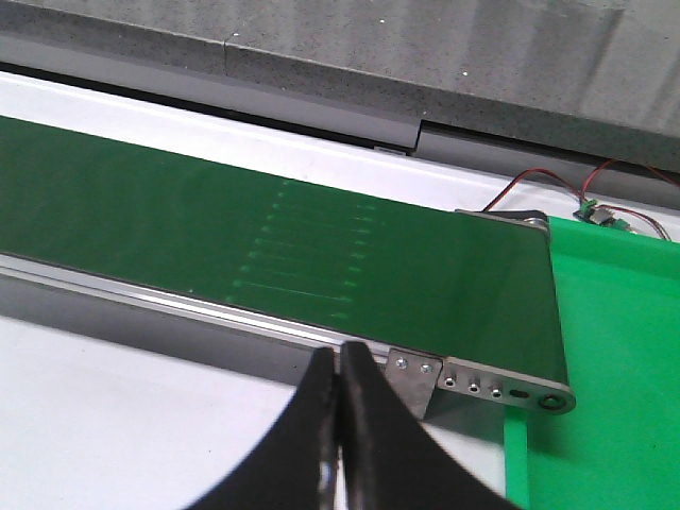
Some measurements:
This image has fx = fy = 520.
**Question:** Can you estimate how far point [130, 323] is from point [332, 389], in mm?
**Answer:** about 343 mm

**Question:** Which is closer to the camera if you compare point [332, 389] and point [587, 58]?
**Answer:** point [332, 389]

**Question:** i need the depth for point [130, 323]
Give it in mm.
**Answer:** about 396 mm

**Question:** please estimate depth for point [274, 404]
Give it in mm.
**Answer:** about 365 mm

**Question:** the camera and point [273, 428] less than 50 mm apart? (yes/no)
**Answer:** no

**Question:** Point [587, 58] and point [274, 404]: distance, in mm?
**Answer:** about 562 mm

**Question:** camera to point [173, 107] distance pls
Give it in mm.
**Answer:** about 632 mm

